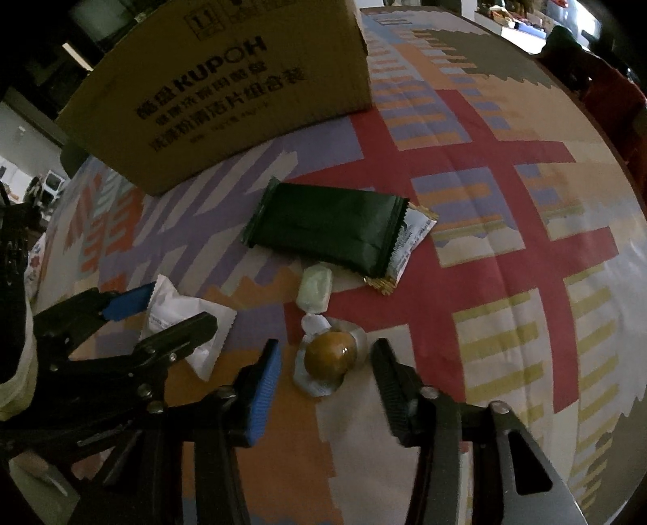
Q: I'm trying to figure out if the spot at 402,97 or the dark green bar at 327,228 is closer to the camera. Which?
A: dark green bar at 327,228
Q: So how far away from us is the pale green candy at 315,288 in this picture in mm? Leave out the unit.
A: 130
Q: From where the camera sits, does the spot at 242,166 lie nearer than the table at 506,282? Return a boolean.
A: false
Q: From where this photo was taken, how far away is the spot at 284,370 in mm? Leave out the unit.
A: 133
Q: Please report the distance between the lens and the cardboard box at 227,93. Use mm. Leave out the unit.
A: 125
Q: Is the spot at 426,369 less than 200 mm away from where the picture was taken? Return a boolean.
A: true
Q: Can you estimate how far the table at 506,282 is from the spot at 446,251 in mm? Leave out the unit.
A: 41
